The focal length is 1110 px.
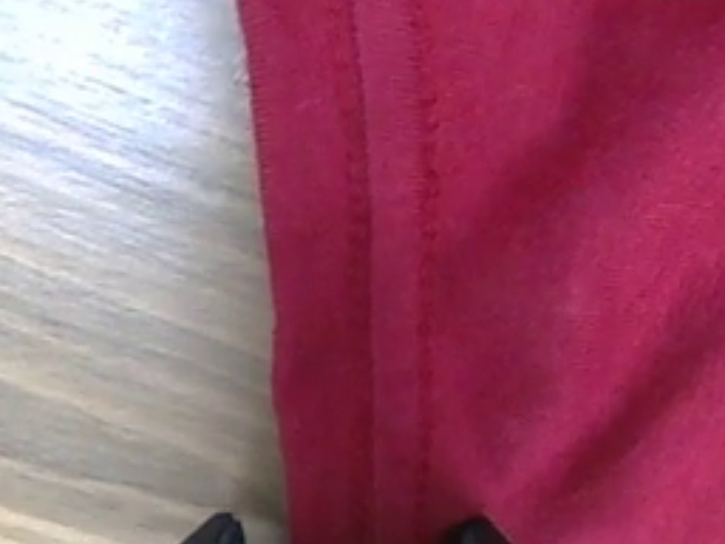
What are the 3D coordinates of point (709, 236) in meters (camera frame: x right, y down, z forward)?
(0.040, -0.004, 0.127)

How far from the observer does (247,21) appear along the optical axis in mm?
120

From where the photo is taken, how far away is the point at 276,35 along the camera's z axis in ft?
0.40

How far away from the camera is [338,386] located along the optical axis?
13.7cm

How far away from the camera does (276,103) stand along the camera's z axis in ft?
0.41

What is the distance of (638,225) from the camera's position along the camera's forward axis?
0.12 metres

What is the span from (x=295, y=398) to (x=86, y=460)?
0.104 ft

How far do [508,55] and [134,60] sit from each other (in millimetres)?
41

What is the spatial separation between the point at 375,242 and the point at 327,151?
0.01 m

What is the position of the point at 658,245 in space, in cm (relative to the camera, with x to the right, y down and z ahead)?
(3.4, -0.3, 12.6)

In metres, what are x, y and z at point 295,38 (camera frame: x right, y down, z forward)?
(-0.007, -0.024, 0.121)

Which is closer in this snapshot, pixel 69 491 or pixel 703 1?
pixel 703 1

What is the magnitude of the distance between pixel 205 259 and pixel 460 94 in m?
0.04

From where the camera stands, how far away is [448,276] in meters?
0.13

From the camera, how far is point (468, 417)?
138 mm

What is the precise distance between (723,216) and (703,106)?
0.01m

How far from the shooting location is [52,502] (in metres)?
0.15

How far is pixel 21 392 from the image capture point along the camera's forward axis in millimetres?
145

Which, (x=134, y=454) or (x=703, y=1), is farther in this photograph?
(x=134, y=454)

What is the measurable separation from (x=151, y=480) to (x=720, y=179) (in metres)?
0.08
